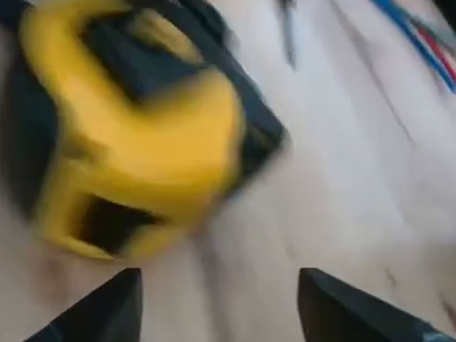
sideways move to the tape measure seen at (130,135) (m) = 0.023 to the left
